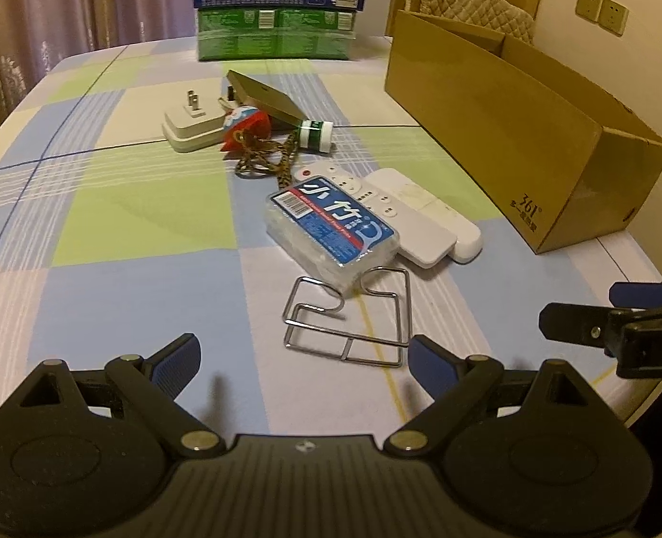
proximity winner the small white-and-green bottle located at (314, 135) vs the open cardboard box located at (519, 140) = The open cardboard box.
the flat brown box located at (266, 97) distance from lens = 339mm.
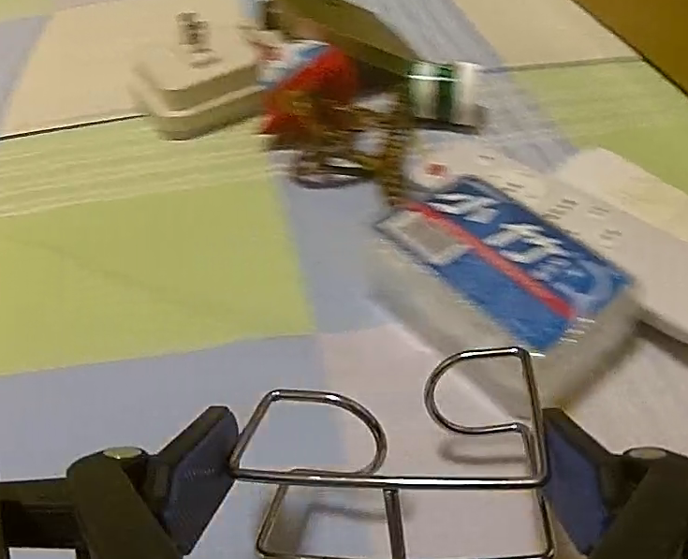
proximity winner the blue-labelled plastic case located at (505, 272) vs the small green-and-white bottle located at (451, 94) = The blue-labelled plastic case.
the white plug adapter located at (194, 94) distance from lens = 327mm.
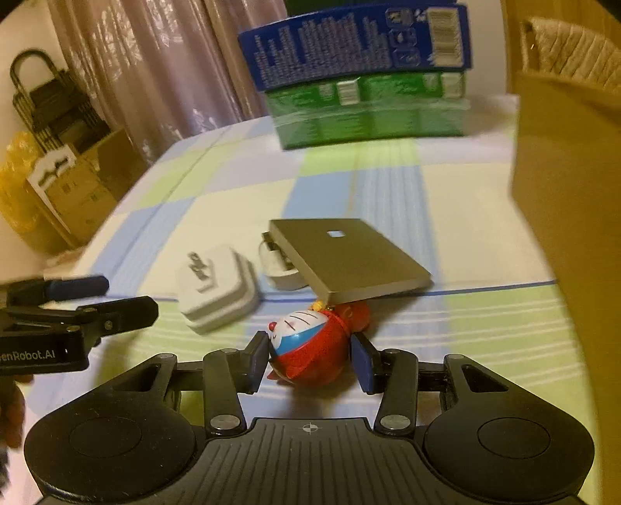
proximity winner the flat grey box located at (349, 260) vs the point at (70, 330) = The point at (70, 330).
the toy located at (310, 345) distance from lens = 124mm.
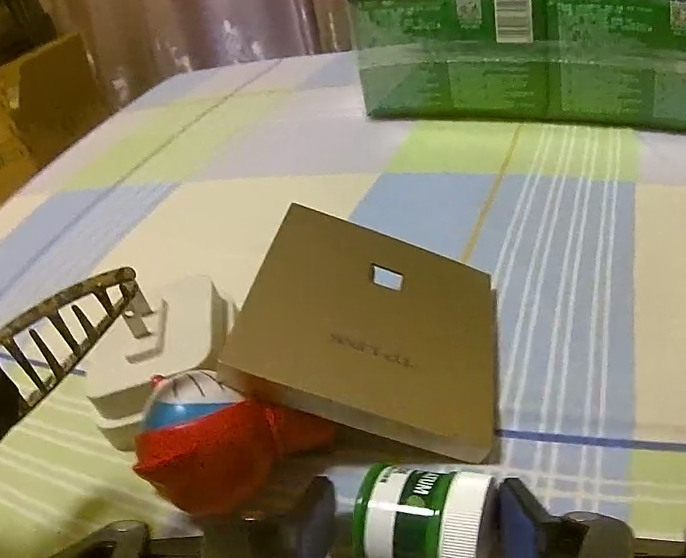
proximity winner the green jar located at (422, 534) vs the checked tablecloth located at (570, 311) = The green jar.
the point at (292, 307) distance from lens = 188mm.
